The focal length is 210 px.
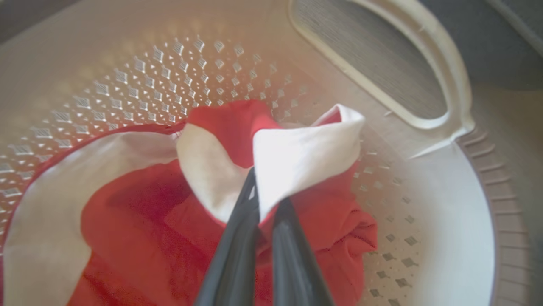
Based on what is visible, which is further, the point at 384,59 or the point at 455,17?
the point at 384,59

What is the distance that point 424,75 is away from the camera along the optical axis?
0.321 m

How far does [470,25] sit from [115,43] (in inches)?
16.52

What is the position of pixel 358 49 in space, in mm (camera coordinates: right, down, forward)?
(146, -160, 336)

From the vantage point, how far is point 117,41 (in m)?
0.254

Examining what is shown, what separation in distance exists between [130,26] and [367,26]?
0.351m

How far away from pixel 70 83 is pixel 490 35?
47.2cm

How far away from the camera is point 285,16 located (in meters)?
0.324

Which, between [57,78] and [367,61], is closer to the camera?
[57,78]

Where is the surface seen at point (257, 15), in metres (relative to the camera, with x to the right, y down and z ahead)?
(-0.018, -0.199, 0.311)

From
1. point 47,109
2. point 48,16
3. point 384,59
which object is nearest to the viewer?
point 47,109

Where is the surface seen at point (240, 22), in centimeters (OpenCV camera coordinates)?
(-4.2, -18.1, 29.9)

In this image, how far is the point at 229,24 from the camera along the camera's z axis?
0.962 feet

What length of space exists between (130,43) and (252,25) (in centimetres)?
16.5

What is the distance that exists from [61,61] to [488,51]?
49.9 cm

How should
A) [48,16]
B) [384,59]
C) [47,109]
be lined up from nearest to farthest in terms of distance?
[47,109] < [48,16] < [384,59]

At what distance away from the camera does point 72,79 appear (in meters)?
0.228

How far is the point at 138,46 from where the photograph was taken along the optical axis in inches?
10.30

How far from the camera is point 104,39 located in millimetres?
250

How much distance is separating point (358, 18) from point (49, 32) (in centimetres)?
43.2

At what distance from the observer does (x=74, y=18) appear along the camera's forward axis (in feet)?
0.815

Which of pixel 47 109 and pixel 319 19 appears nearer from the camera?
pixel 47 109

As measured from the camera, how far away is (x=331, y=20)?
0.346 metres
